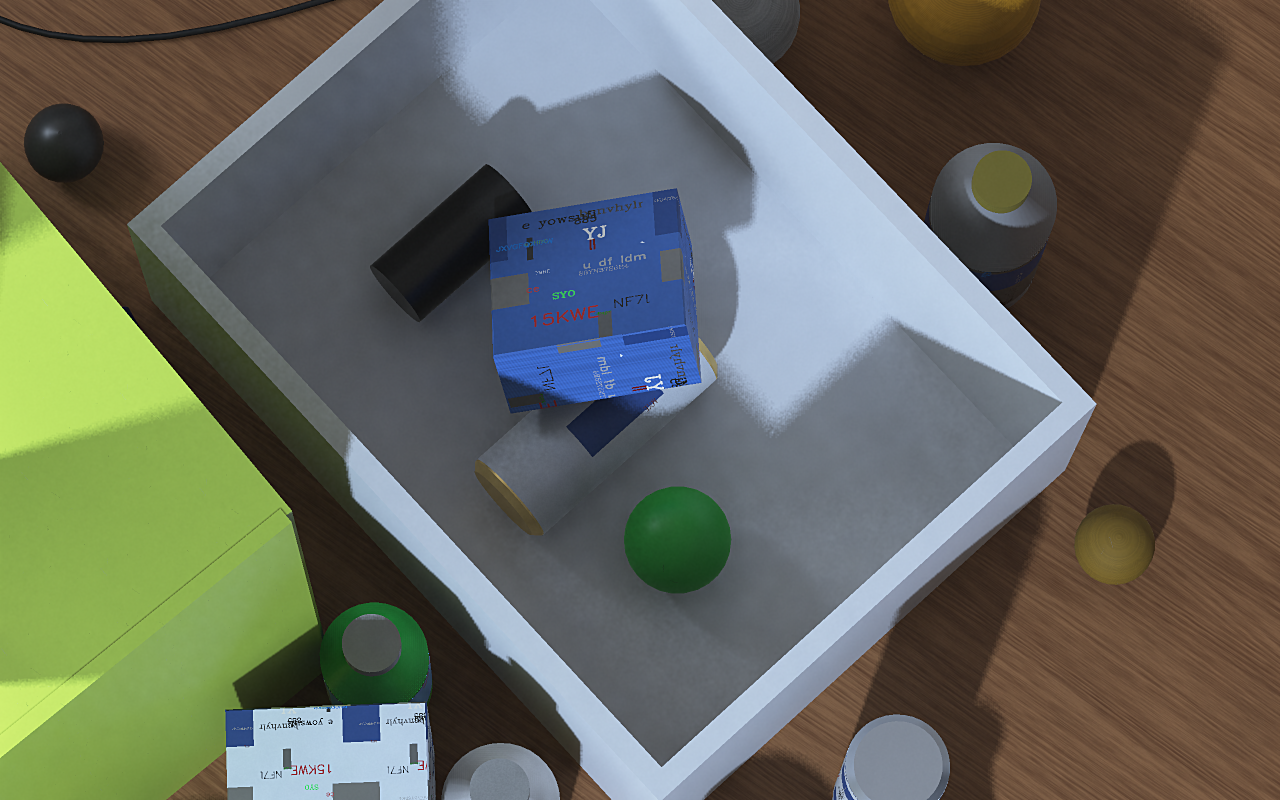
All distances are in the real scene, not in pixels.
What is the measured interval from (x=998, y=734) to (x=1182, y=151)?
33.7cm

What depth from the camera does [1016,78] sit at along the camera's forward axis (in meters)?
2.887

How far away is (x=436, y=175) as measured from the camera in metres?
2.867

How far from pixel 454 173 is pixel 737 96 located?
0.606 ft

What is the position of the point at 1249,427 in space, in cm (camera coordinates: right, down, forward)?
(32.8, 1.5, 284.8)

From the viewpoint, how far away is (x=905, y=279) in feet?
9.056

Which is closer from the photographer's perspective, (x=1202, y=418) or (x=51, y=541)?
(x=51, y=541)

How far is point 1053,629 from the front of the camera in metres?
2.823

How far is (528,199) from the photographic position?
286.5cm

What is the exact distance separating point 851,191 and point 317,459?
313mm

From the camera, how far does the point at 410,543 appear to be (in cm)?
269.4

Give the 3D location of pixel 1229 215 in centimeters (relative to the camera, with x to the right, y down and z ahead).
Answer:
(32.0, -10.0, 287.2)

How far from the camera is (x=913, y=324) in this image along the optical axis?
2.822m

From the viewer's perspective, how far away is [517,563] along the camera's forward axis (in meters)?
2.823

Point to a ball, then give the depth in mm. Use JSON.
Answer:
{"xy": [1114, 544], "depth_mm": 2790}

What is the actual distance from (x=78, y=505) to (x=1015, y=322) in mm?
530

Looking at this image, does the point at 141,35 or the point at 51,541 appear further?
the point at 141,35

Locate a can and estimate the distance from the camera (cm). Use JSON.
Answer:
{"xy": [576, 449], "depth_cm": 278.3}

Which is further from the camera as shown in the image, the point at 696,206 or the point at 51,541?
the point at 696,206
